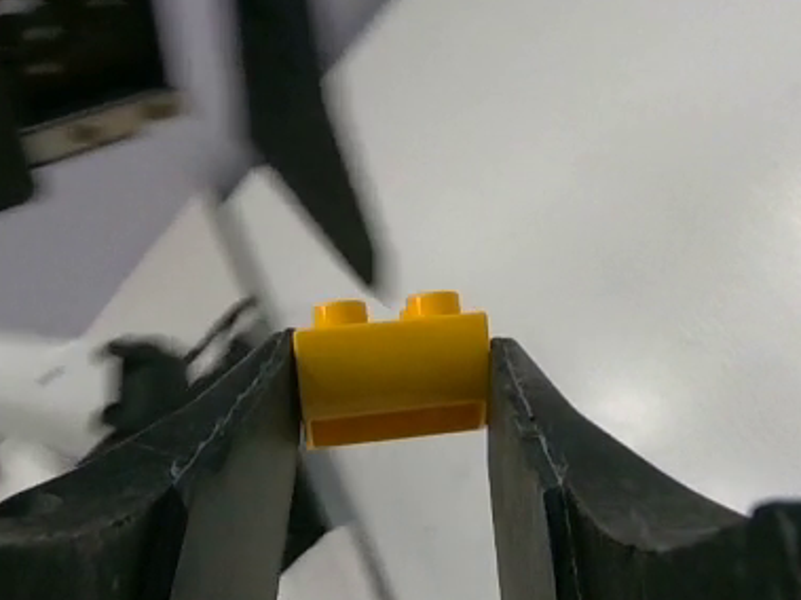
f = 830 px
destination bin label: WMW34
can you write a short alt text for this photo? a robot gripper holds a small toy brick between its two fingers above a pale surface.
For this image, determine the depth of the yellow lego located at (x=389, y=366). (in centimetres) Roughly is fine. 13 cm
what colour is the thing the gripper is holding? it's a yellow-orange colour.
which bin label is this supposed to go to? bin WMW34
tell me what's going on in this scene two dark gripper fingers are pinching a yellow-orange toy brick with studs on top. behind it there's a shiny whitish surface, with some blurry black and grey equipment off to the left.
